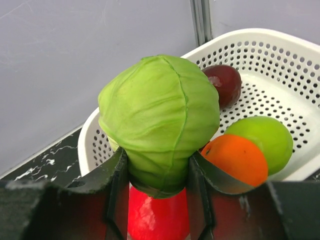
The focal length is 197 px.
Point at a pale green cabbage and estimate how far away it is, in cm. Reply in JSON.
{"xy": [160, 115], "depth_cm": 10.5}
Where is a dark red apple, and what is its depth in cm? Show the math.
Location: (227, 82)
Opposite edges: (217, 65), (234, 102)
Apparent size = √((234 − 217)² + (102 − 65)²) = 41 px
Physical size ≈ 6.5 cm
Distance = focal length × physical size ÷ apparent size = 197 × 6.5 ÷ 41 = 31.2 cm
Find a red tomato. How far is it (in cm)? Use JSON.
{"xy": [157, 215], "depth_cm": 18.5}
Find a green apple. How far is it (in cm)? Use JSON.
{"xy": [270, 135], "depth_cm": 21.8}
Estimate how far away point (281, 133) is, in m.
0.22
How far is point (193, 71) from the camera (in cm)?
12.0
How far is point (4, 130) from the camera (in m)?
0.40
